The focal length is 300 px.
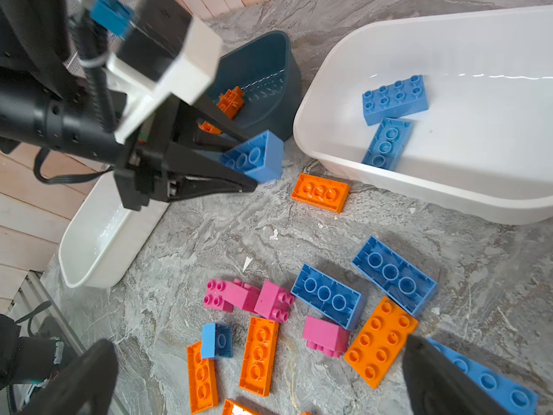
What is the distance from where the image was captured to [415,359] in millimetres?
96

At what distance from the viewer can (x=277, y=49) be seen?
17.30 inches

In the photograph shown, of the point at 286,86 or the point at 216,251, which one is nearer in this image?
the point at 286,86

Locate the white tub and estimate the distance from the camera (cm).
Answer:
(495, 210), 22.7 cm

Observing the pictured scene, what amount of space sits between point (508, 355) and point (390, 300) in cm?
8.2

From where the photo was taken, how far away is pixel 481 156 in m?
0.28

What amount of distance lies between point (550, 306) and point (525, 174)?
0.10 metres

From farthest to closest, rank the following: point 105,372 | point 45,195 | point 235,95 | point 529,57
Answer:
point 45,195 > point 235,95 > point 529,57 > point 105,372

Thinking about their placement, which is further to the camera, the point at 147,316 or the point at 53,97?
the point at 147,316

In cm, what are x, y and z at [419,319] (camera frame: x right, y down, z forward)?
(11.9, 8.7, 26.6)

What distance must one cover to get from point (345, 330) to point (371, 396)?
51 mm

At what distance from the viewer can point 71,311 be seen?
0.54 m

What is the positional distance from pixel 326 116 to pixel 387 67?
91 millimetres

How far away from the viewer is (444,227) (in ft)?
0.92

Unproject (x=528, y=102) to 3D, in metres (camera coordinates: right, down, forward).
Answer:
(0.226, -0.090, 0.277)

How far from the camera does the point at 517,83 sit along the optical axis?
0.29m

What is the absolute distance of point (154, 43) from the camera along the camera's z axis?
0.13 metres

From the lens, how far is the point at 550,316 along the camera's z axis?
0.23 metres
